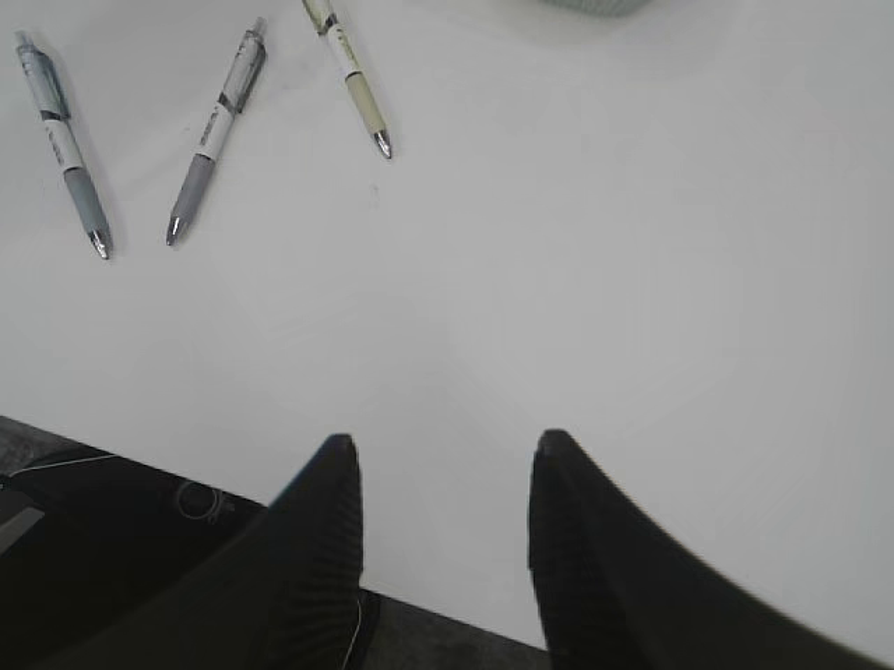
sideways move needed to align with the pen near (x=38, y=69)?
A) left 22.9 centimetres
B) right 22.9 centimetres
A
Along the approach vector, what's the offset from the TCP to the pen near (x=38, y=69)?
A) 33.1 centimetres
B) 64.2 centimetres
A
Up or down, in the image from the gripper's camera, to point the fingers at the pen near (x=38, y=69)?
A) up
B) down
A
